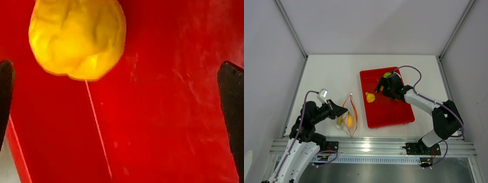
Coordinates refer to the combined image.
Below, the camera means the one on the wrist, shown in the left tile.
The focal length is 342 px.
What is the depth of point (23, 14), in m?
0.231
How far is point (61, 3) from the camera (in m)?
0.196
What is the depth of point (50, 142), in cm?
24.1
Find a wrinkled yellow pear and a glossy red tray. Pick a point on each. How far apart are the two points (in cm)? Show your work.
Wrinkled yellow pear: pixel (75, 26), depth ≈ 19.2 cm
Glossy red tray: pixel (181, 100), depth ≈ 22.6 cm
Offset across the image ≈ 8.1 cm
Depth offset = 22.6 - 19.2 = 3.4 cm
Straight-line distance = √(offset across the image² + depth offset²) = √(8.1² + 3.4²) = 8.8 cm
